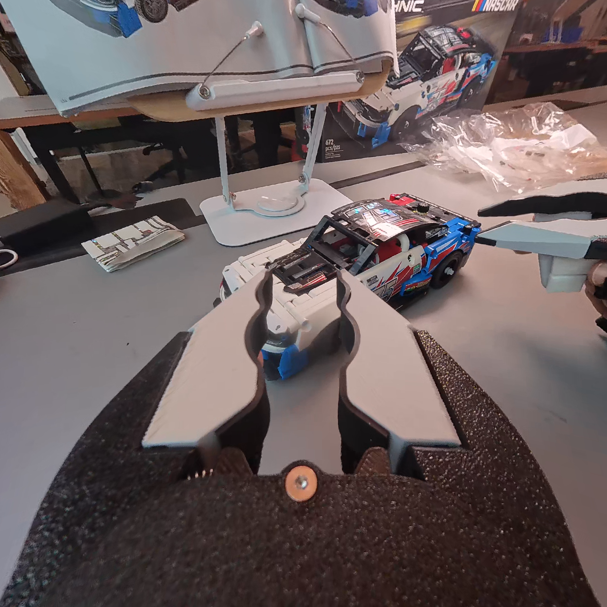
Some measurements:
the brick-built race car near (391, 269) camera depth:
25 centimetres
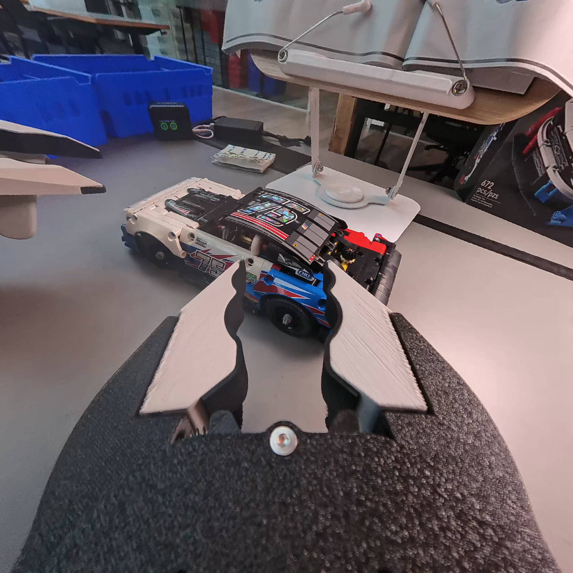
the surface at (221, 385) camera depth:
7 centimetres
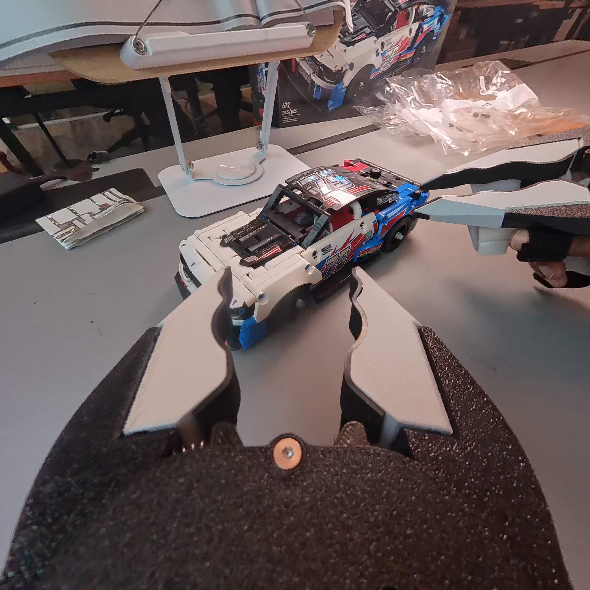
the folded printed sheet near (91, 217) camera depth:
32 centimetres
